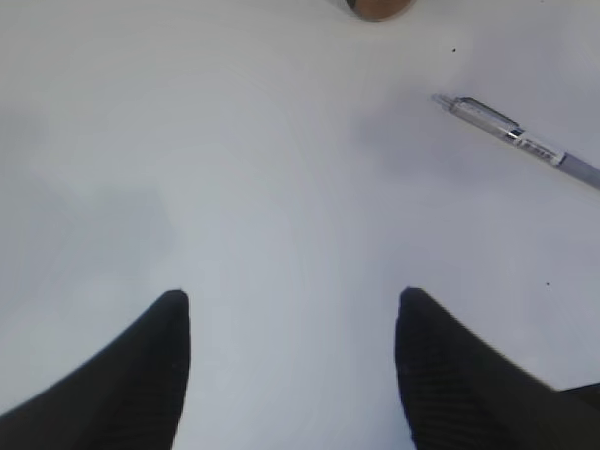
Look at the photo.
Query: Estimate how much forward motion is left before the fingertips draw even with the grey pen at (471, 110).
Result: approximately 9.7 in
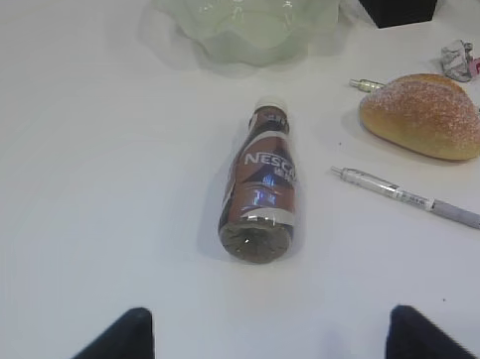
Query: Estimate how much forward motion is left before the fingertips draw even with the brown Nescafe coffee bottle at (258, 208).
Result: approximately 9.0 in
